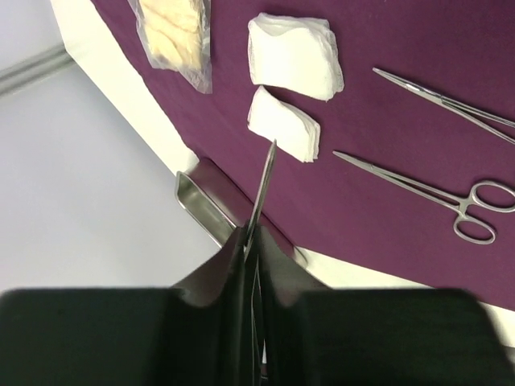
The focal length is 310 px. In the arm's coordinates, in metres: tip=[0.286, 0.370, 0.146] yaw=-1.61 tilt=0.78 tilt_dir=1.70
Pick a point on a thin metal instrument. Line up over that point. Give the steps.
Thin metal instrument: pixel (459, 204)
Spot straight below the gripper: (388, 105)
Gap right in the picture: about 0.071 m
Gap up in the picture: about -0.044 m
Picture right, in the arm's axes = (cos(yaw), sin(yaw)) = (cos(-1.61), sin(-1.61)) = (-0.039, -0.999)
Picture up, in the arm's axes = (-sin(yaw), cos(yaw)) = (0.999, -0.039)
Move = gap right * picture right + gap up * picture up = 0.071 * (-0.039, -0.999) + (-0.044) * (0.999, -0.039) = (-0.047, -0.069) m
Target = tip + move = (0.286, 0.370) + (-0.047, -0.069) = (0.239, 0.301) m
Distance to move = sqrt((-0.047)^2 + (-0.069)^2) = 0.083 m
Lined up before the move (within 0.02 m)? 0.083 >= 0.02, so no
